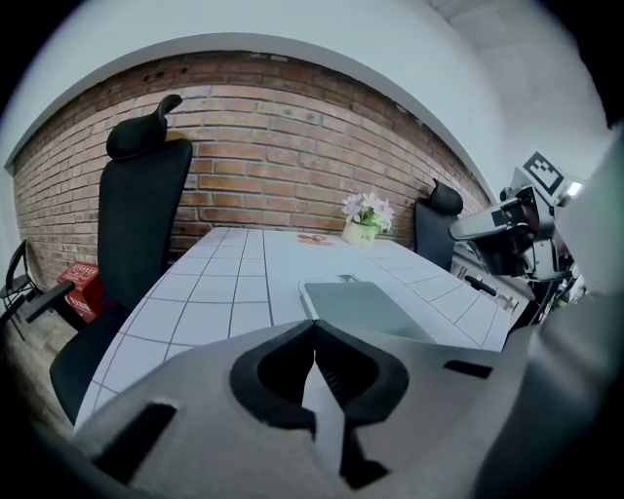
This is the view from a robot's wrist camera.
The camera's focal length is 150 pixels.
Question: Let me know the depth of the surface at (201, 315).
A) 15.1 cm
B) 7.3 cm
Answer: A

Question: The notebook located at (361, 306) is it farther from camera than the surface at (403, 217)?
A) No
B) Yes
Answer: A

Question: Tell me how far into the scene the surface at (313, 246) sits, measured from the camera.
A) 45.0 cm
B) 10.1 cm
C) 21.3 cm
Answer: A

